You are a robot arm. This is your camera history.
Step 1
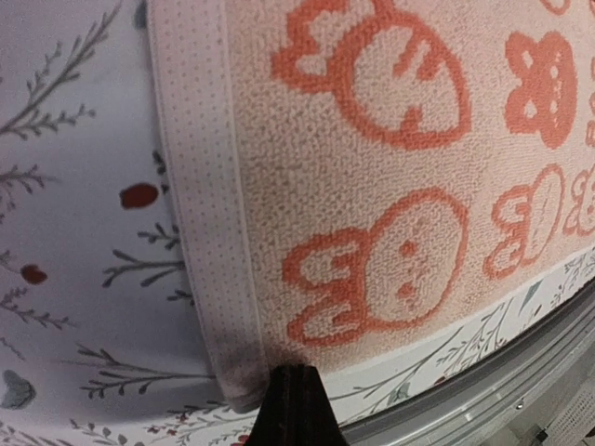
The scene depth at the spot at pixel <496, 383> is 6.9 in.
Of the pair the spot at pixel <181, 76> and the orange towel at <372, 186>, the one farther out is the orange towel at <372, 186>.
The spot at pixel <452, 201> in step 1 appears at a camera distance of 3.6 in.
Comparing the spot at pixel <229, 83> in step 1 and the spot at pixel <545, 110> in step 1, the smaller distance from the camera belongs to the spot at pixel <229, 83> in step 1.
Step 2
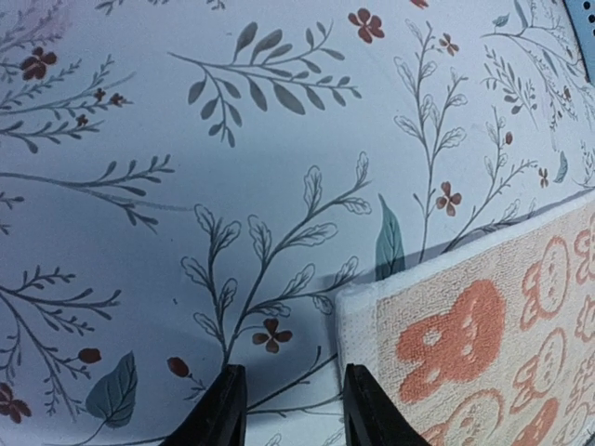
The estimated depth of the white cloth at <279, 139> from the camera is 4.0 in.
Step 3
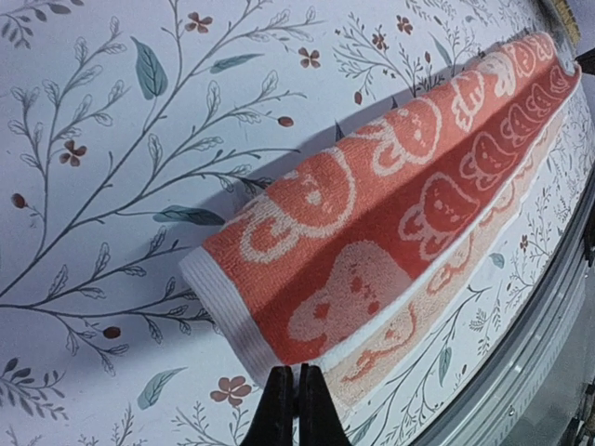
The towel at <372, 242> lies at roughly 6.3 in from the camera.
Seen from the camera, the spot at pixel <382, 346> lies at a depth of 6.8 in.
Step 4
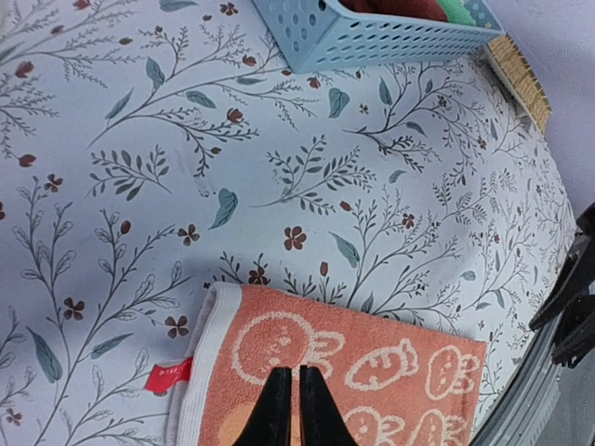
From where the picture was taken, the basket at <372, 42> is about 8.4 in away.
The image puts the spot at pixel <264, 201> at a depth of 8.1 in.
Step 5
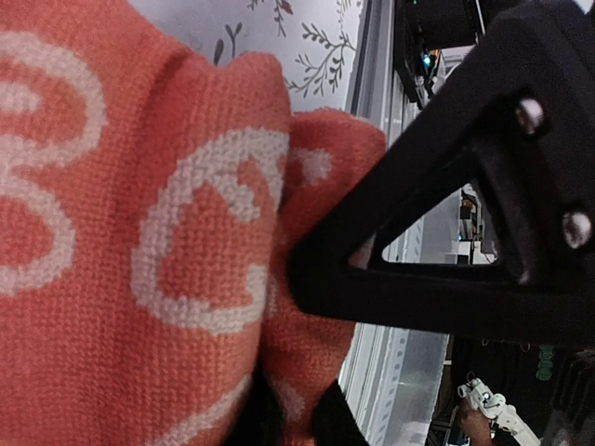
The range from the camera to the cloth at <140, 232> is 1.9 in.
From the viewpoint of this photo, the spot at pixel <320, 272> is 2.8 in away.
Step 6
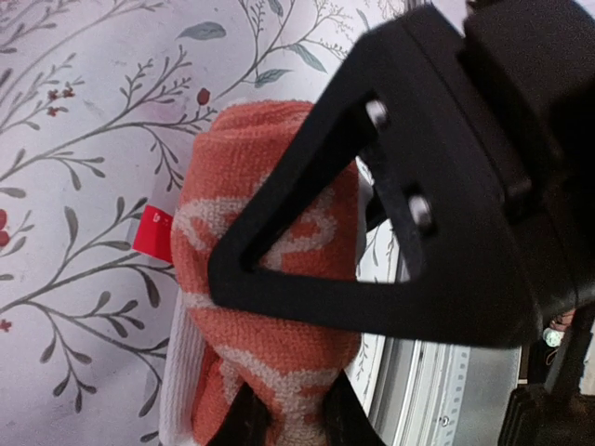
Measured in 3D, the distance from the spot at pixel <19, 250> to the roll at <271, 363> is 3.1 in.
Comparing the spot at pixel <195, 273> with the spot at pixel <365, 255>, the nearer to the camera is the spot at pixel <195, 273>.
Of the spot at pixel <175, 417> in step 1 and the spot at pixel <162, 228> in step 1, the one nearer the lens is the spot at pixel <162, 228> in step 1.
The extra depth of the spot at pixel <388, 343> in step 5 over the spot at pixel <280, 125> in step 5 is 5.7 in.
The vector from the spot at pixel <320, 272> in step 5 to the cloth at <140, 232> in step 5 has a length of 1.6 in.
